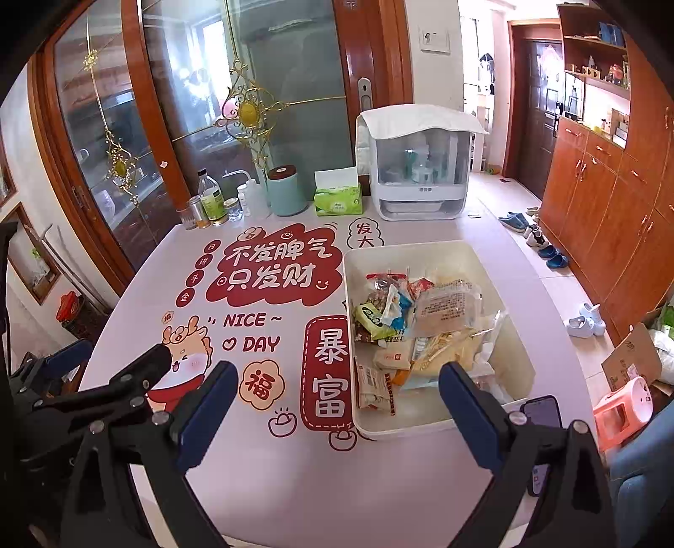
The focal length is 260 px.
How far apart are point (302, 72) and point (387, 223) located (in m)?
0.511

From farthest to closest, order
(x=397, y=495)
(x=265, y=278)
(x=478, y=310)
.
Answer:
1. (x=265, y=278)
2. (x=478, y=310)
3. (x=397, y=495)

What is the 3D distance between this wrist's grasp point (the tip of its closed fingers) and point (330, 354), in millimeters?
296

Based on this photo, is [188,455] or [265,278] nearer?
[188,455]

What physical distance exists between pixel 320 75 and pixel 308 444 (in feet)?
2.784

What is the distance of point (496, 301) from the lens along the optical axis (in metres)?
0.351

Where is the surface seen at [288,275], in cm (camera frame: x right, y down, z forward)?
(-10.9, -3.1, 56.2)

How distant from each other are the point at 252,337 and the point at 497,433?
449 millimetres

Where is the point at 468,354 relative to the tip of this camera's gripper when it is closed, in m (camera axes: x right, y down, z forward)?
(0.162, 0.044, 0.156)

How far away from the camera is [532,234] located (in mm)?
1572

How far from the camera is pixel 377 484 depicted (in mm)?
265

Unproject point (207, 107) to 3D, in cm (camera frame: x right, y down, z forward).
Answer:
(-40.5, -56.8, 57.6)

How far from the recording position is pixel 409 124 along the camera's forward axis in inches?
18.31

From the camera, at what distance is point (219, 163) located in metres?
0.722

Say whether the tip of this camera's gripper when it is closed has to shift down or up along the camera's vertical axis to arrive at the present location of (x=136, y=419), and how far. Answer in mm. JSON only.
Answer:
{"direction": "down", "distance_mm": 20}

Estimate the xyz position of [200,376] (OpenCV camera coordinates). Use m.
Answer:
(-0.251, 0.158, 0.404)

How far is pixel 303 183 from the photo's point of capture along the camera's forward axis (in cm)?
79.3

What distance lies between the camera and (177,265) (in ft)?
2.159

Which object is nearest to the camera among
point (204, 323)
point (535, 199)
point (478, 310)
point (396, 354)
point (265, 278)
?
point (478, 310)

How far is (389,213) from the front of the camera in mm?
652

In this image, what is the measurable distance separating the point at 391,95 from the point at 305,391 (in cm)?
74.1

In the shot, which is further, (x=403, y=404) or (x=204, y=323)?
(x=204, y=323)

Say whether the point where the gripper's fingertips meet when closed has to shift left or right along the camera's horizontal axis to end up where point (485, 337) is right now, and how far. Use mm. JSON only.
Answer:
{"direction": "right", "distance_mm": 191}

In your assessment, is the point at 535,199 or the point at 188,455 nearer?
the point at 188,455

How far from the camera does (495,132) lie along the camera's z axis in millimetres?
2275

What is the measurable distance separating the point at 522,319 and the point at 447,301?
0.212 m

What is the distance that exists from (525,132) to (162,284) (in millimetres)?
3542
